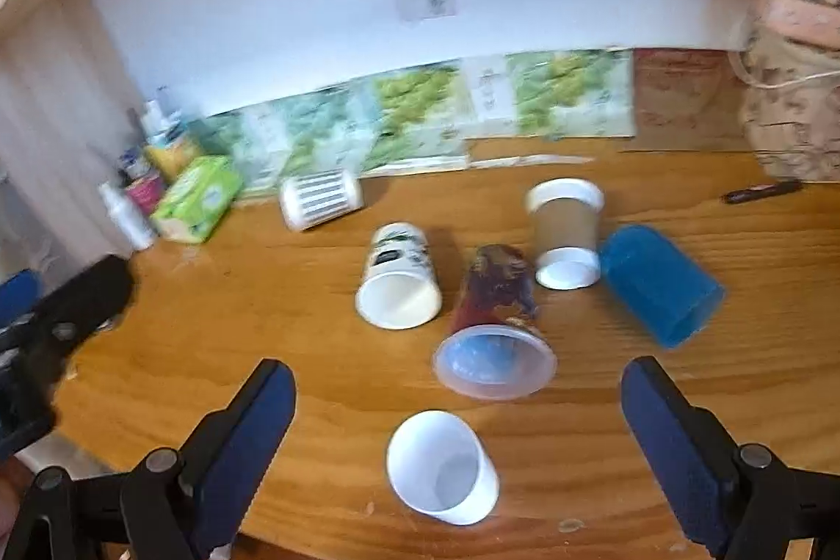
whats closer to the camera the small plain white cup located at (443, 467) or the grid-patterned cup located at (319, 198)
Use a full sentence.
In the comparison between the small plain white cup located at (443, 467) and the grid-patterned cup located at (319, 198), the closer to the camera is the small plain white cup.
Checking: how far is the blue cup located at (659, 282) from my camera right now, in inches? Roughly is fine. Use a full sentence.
The blue cup located at (659, 282) has a depth from the camera of 14 inches.
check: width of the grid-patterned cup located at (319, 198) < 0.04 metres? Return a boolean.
false
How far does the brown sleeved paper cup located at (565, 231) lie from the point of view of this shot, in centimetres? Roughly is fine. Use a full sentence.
The brown sleeved paper cup located at (565, 231) has a depth from the camera of 40 centimetres.
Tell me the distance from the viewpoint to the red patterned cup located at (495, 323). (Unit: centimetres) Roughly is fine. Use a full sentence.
From the lens, the red patterned cup located at (495, 323) is about 32 centimetres away.
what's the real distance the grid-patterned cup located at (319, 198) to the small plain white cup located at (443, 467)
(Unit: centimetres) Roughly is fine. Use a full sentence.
As the crow flies, the grid-patterned cup located at (319, 198) to the small plain white cup located at (443, 467) is 35 centimetres.
